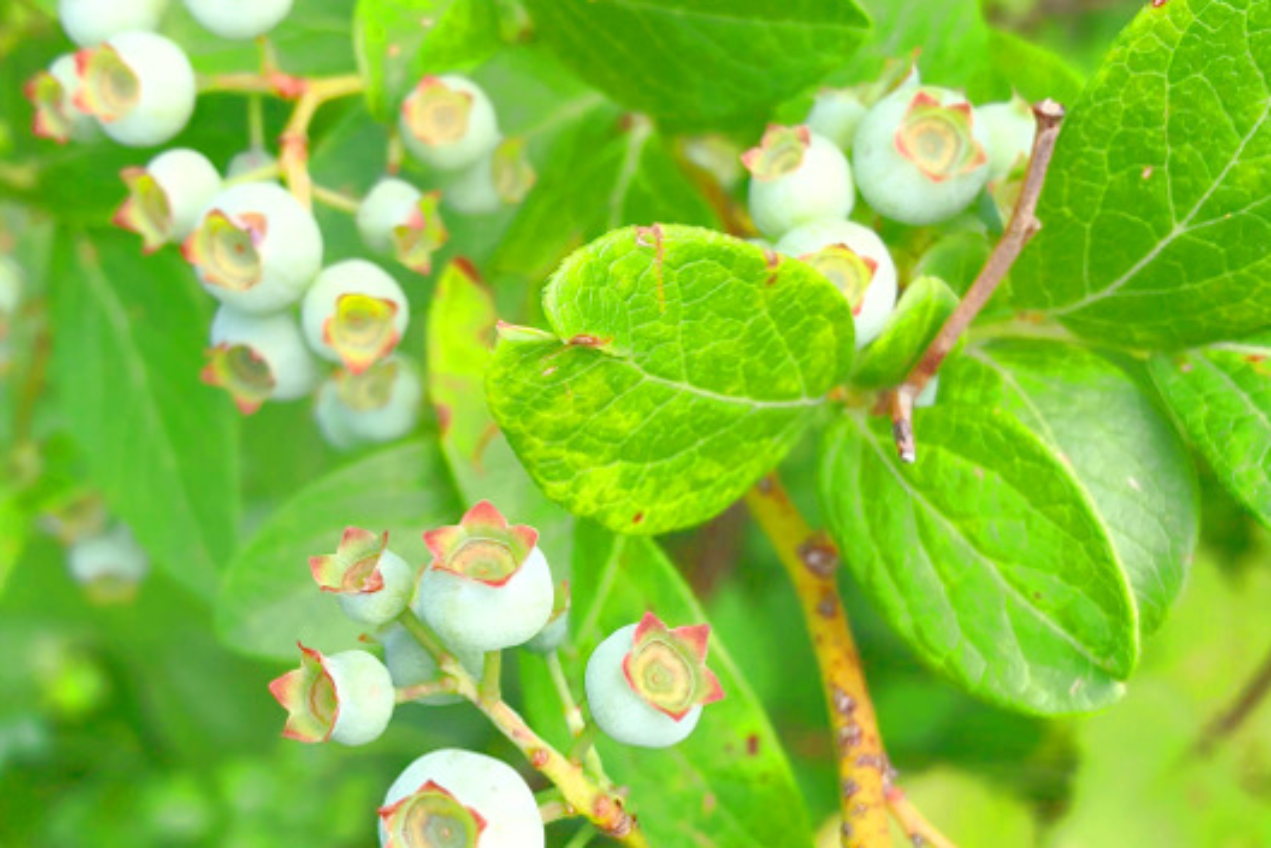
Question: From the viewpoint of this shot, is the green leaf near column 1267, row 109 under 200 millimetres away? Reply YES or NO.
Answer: YES

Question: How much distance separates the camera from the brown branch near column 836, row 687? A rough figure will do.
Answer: 147 millimetres

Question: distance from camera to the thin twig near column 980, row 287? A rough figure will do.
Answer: 130 millimetres

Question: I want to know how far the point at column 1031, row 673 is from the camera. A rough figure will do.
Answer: 135 millimetres

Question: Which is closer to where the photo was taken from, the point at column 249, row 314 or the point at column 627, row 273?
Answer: The point at column 627, row 273

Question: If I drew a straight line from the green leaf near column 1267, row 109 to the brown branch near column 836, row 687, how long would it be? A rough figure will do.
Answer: 49 millimetres

